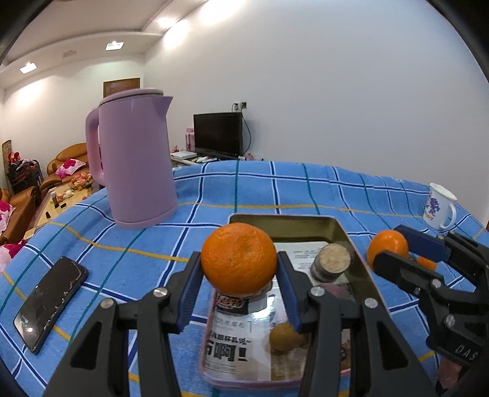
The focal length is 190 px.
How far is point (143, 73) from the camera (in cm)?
299.6
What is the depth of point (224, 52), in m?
1.539
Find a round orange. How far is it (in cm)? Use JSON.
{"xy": [238, 255], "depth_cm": 9.7}
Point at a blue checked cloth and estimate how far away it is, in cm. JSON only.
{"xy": [126, 264], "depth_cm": 20.6}
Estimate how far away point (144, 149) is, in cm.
24.8
